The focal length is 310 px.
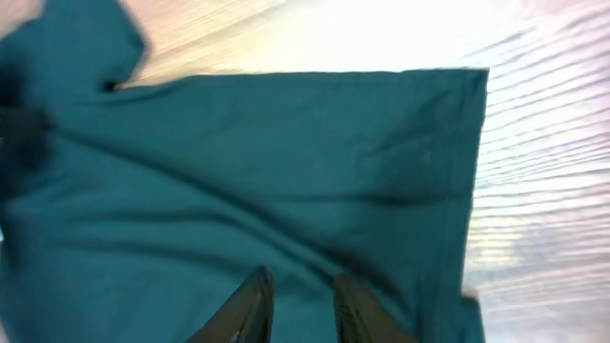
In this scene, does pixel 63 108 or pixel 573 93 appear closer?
pixel 573 93

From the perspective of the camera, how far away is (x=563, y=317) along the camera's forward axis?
257 millimetres

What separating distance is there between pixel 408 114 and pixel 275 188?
0.474ft

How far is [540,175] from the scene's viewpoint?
255 mm

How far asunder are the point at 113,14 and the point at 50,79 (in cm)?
12.0

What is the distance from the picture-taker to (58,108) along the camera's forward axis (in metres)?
0.38

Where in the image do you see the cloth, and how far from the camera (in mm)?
(248, 161), 321 mm

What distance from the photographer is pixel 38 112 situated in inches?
15.10

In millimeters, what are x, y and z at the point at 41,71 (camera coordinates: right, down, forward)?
(-332, -125, 390)

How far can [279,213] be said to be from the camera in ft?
1.03

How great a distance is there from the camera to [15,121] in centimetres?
35.1

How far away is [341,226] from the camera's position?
0.30 meters

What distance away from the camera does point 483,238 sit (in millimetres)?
269

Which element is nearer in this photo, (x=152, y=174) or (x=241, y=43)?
(x=241, y=43)

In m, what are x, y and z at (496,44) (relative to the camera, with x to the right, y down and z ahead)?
(0.164, -0.107, 0.259)

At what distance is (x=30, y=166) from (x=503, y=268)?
54.4 centimetres

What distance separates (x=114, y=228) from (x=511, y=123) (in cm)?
42.9
